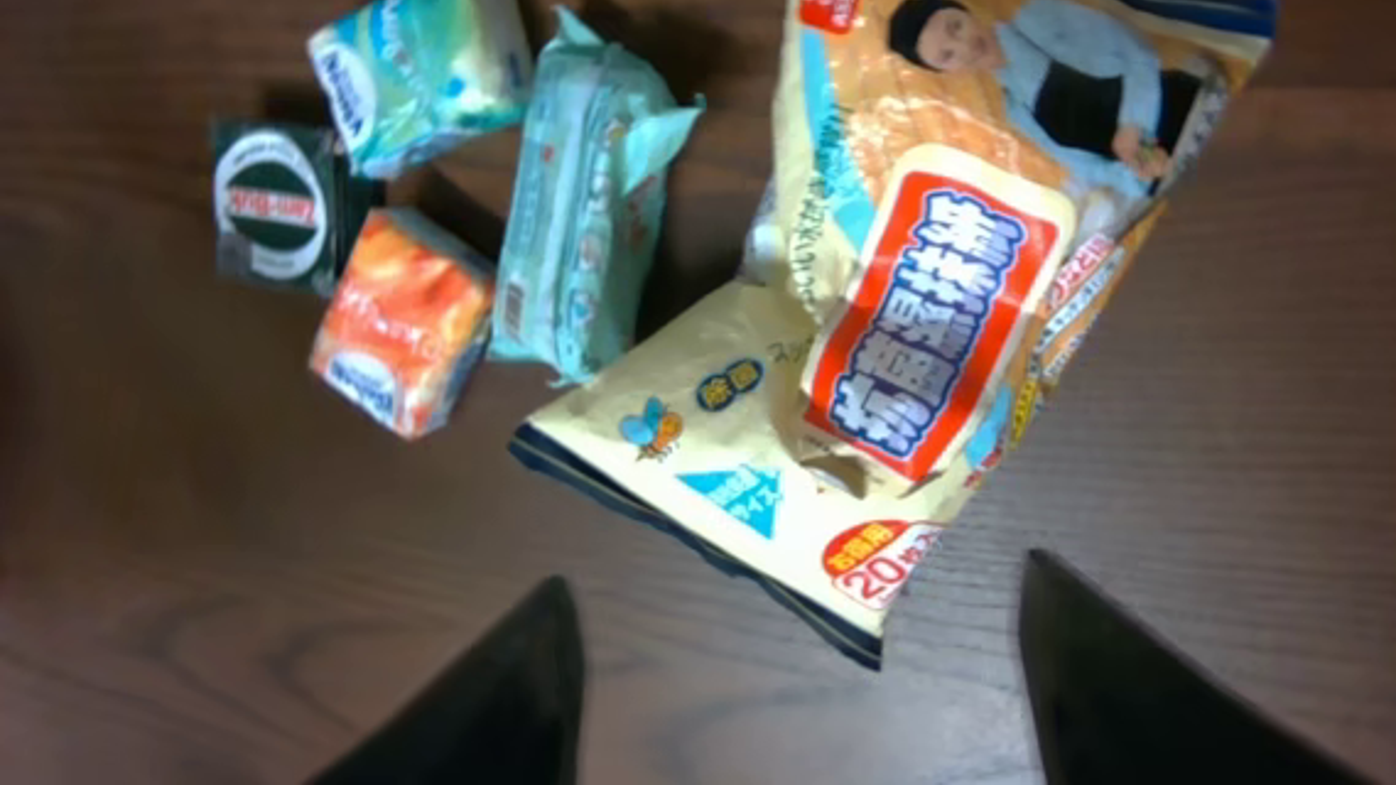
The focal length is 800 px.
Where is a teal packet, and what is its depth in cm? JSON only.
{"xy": [607, 126], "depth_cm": 22.7}
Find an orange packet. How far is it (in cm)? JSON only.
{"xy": [401, 339], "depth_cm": 28.8}
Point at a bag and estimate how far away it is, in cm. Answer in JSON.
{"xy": [1012, 82], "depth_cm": 18.6}
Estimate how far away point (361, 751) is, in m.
0.060
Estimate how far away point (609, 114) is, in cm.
22.6
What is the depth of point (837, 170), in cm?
20.2
